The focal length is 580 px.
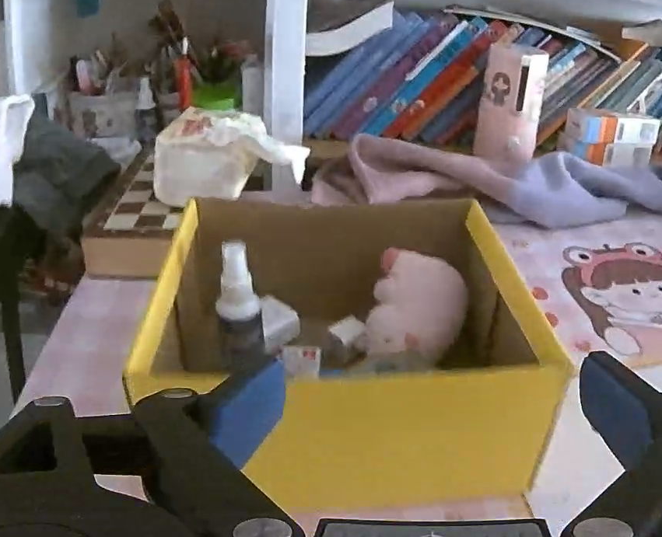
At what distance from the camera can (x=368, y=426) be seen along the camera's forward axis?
301 millimetres

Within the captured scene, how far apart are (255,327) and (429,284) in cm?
13.9

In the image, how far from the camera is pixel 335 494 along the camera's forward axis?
333 millimetres

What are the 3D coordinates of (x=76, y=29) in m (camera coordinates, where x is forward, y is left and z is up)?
(0.889, 0.465, 0.402)

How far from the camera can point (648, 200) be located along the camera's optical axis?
28.18 inches

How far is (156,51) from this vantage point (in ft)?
2.86

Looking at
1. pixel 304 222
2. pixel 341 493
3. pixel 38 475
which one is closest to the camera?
pixel 38 475

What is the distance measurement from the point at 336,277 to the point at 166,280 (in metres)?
0.17

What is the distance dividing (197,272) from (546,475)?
0.999 ft

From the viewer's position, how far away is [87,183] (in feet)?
2.21

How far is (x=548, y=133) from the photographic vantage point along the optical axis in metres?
0.80

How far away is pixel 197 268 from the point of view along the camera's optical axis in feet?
1.51

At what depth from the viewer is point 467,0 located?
851mm

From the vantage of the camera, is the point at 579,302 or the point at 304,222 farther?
the point at 579,302

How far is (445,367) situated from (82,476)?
1.305 ft

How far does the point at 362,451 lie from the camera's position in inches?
12.27

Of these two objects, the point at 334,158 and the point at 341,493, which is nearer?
the point at 341,493

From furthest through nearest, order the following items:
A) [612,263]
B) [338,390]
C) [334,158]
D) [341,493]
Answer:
[334,158], [612,263], [341,493], [338,390]

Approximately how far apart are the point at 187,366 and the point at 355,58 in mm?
515

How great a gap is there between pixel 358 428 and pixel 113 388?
0.753 feet

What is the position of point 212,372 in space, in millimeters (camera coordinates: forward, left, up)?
(449, 95, -82)

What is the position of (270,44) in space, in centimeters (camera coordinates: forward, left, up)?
(68.8, 8.3, 27.7)

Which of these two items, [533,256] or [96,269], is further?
[533,256]
